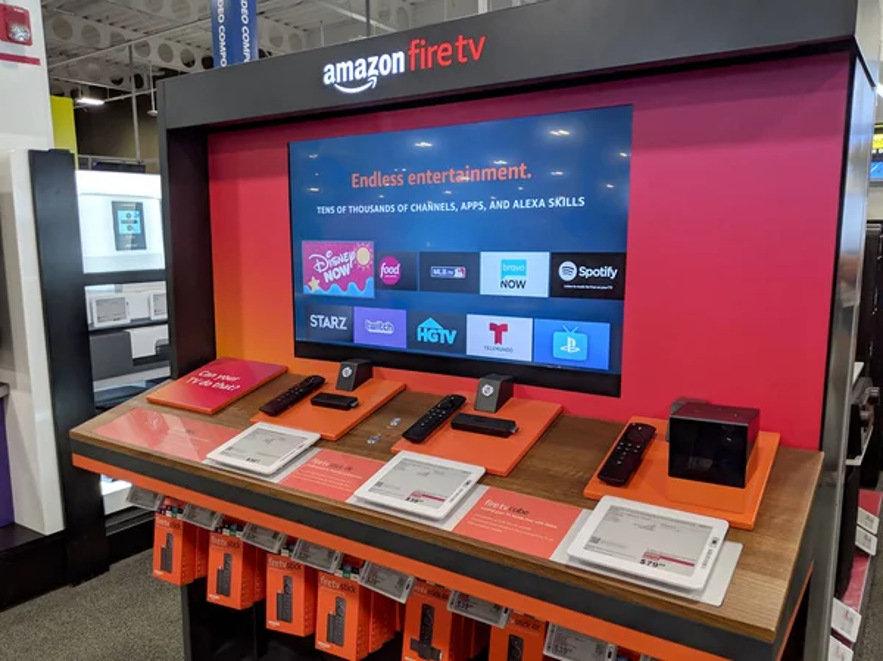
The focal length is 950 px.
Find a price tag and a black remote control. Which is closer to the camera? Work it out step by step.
Price tag: at (477, 608), depth ≈ 118.1 cm
Black remote control: at (293, 396), depth ≈ 138.6 cm
Comparison: 118.1 < 138.6
Closer to the camera: price tag
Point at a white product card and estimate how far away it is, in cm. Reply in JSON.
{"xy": [702, 596], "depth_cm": 88.6}
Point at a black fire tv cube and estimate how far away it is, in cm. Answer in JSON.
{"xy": [711, 443], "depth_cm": 99.1}
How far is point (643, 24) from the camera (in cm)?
106.2
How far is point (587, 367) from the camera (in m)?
1.244
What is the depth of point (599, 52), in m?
1.092
